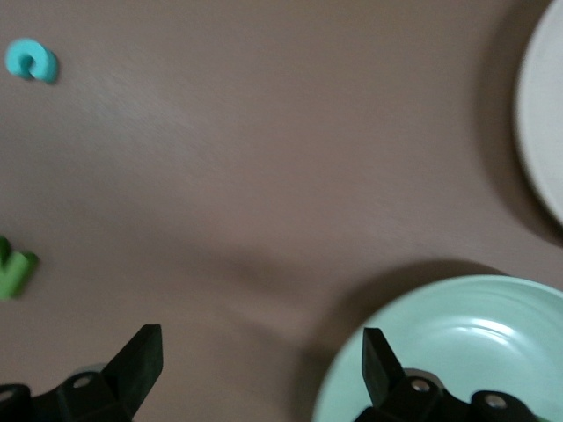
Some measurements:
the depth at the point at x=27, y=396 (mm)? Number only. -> 109
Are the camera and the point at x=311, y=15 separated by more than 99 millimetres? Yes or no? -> Yes
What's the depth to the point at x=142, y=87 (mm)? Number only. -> 212
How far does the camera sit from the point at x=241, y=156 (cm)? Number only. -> 21.5
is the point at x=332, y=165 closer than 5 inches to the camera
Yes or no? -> No
